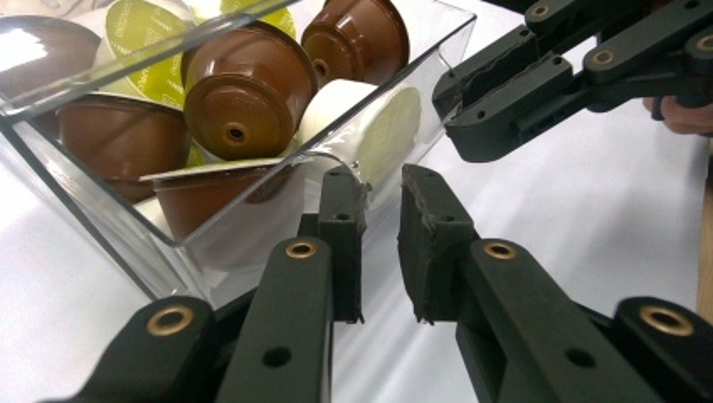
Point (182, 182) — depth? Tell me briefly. 9.8 cm.
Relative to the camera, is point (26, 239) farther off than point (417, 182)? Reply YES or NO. YES
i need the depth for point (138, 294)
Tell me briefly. Close to 17.0 cm.
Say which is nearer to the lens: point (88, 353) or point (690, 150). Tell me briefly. Point (88, 353), it seems.
